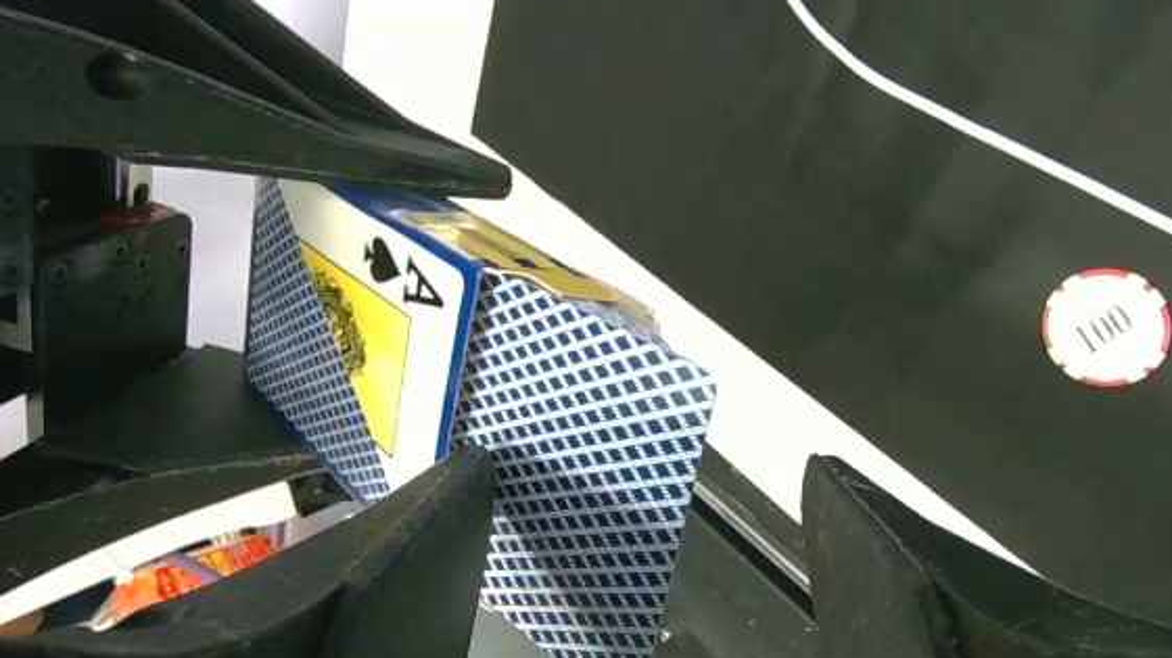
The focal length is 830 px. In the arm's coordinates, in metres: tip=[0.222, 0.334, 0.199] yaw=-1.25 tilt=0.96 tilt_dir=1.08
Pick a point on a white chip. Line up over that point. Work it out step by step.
White chip: pixel (1108, 326)
Spot straight below the gripper: (647, 468)
Error right in the image ≈ 0.021 m
Error up in the image ≈ 0.003 m
Image right, in the arm's axes = (cos(yaw), sin(yaw)) = (cos(-1.25), sin(-1.25)) = (0.315, -0.949)
Image up, in the arm's axes = (-sin(yaw), cos(yaw)) = (0.949, 0.315)
Move = error right × image right + error up × image up = 0.021 × (0.315, -0.949) + 0.003 × (0.949, 0.315) = (0.009, -0.019) m
Goal = tip + move = (0.222, 0.334) + (0.009, -0.019) = (0.231, 0.315) m
Distance to move = √(0.009² + (-0.019)²) = 0.021 m
Lined up before the move (within 0.02 m)? 0.021 ≥ 0.02, so no
